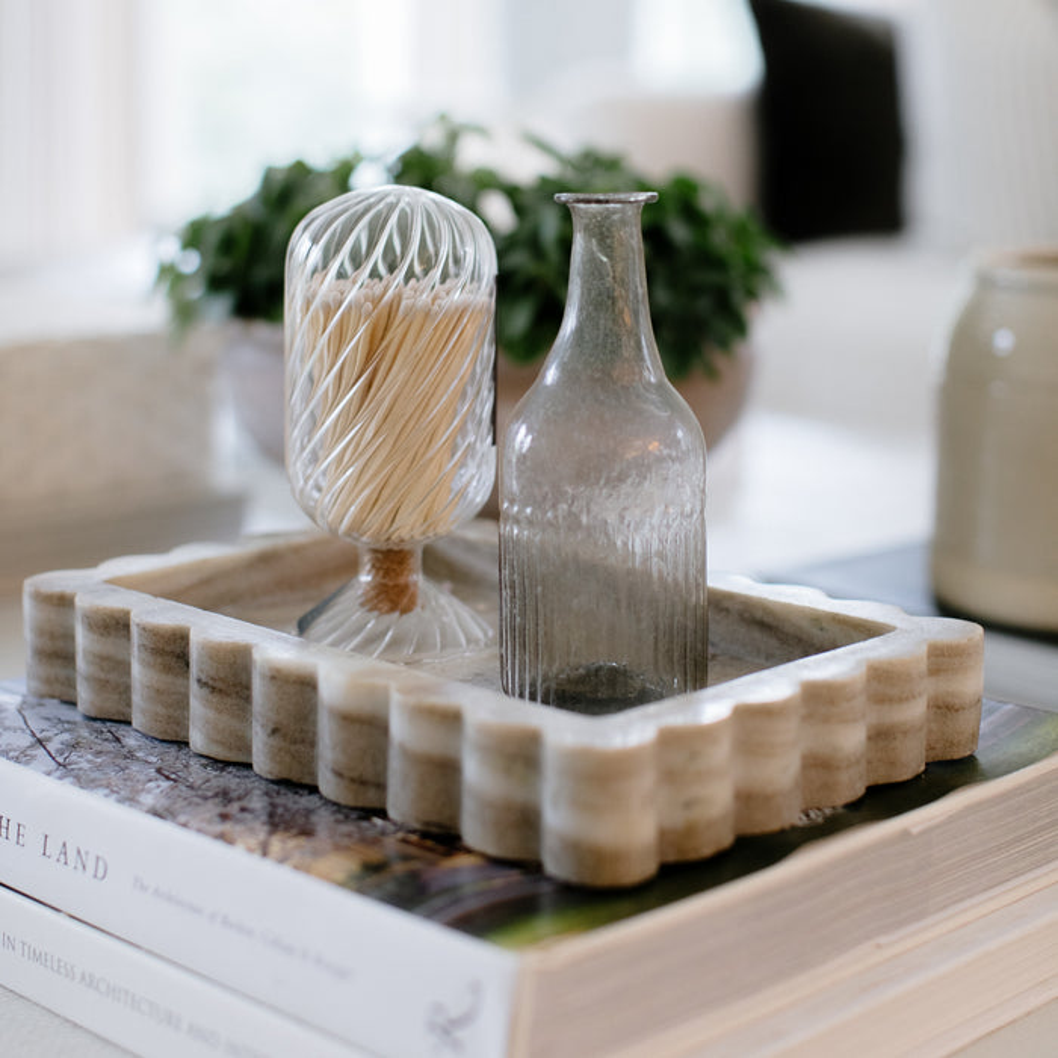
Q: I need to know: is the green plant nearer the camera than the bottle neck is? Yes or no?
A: No
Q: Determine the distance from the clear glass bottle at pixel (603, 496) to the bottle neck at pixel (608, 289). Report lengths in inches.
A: 2.8 inches
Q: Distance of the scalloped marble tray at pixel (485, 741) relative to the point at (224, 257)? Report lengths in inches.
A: 26.5 inches
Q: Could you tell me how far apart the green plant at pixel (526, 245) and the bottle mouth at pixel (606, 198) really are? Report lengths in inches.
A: 17.9 inches
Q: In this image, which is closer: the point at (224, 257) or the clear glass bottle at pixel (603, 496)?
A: The clear glass bottle at pixel (603, 496)
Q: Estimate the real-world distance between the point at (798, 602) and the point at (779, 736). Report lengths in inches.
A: 5.0 inches
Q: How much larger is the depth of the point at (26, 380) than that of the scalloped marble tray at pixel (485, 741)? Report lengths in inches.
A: 25.1 inches
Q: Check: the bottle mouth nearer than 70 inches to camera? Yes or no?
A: Yes
